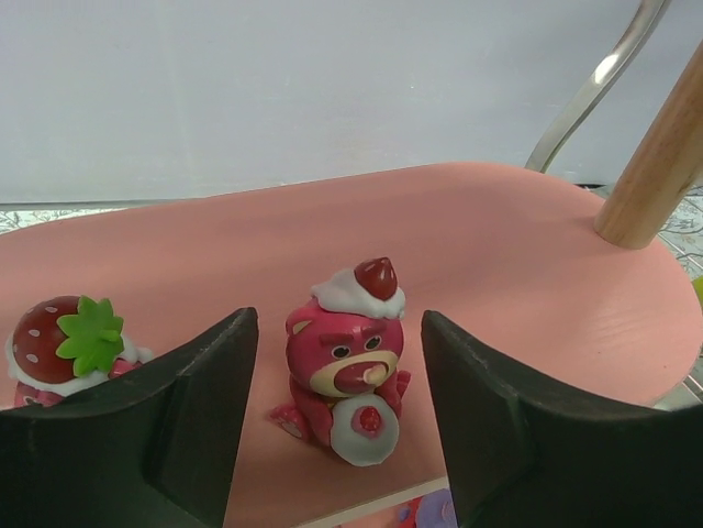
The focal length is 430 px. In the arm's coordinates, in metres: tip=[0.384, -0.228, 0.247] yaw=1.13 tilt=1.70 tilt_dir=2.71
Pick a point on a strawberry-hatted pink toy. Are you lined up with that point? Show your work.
Strawberry-hatted pink toy: pixel (345, 334)
Going straight down, the gripper lands at: (338, 320)
Offset right in the image ≈ 0.001 m
Offset up in the image ≈ -0.021 m
Image right, in the arm's axes = (cos(yaw), sin(yaw)) = (cos(1.13), sin(1.13)) = (0.427, 0.904)
Image up, in the arm's axes = (-sin(yaw), cos(yaw)) = (-0.904, 0.427)
Move = offset right · image right + offset up · image up = 0.001 · (0.427, 0.904) + (-0.021) · (-0.904, 0.427) = (0.019, -0.008) m
Goal = tip + move = (0.384, -0.228) + (0.019, -0.008) = (0.403, -0.236) m
Length of the move = √(0.019² + (-0.008)²) = 0.021 m
Lined up (within 0.02 m)? 0.021 ≥ 0.02, so no
